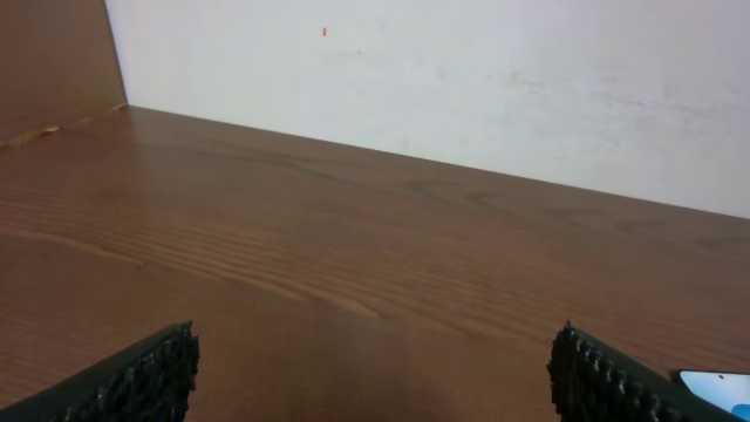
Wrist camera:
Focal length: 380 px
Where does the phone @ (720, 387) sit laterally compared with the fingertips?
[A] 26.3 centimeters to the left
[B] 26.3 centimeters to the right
B
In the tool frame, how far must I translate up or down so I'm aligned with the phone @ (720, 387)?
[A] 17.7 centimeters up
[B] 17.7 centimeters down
B
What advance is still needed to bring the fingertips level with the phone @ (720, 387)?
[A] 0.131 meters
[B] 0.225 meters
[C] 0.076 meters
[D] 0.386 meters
A
